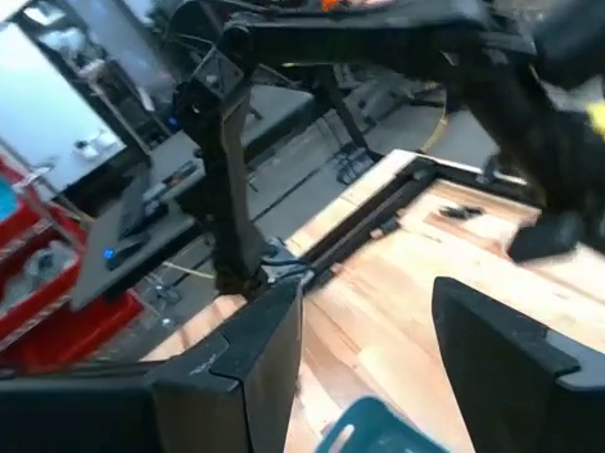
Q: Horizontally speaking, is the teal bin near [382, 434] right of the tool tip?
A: yes
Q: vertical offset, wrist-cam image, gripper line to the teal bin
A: down 29.7 cm
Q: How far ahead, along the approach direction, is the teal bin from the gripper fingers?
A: 22.6 cm
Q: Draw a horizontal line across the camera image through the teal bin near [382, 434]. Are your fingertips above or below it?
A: above
